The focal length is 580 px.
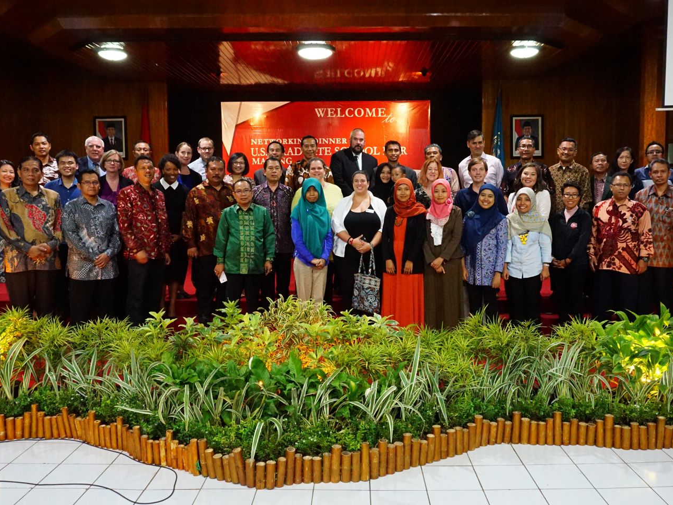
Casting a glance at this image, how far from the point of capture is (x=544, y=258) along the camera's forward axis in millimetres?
4379

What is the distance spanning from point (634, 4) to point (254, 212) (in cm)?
440

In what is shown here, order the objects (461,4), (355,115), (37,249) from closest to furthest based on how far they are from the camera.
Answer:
(37,249), (461,4), (355,115)

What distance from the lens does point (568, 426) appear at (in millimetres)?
3163

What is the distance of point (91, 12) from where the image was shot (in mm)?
5829

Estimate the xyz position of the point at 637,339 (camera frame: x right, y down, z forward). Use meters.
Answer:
(1.80, 0.52, 3.43)

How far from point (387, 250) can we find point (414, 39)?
2.96m

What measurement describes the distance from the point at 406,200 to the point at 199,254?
170cm

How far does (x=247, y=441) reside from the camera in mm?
2843

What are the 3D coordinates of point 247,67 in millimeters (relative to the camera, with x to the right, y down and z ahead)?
(-1155, -2418, 7692)

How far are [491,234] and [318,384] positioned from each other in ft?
6.55

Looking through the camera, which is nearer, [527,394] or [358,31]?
[527,394]

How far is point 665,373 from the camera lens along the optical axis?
323cm

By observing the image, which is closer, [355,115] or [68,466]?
[68,466]

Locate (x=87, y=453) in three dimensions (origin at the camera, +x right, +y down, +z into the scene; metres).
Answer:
(-1.33, 1.07, 3.17)

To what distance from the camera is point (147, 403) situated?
3.16m

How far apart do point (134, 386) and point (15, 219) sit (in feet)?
6.07

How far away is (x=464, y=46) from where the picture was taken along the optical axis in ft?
21.8

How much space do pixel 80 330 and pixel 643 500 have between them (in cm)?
323

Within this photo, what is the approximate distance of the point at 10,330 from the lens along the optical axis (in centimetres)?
368

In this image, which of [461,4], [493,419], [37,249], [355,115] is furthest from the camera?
[355,115]

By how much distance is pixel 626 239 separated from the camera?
171 inches

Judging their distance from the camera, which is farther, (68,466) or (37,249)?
(37,249)
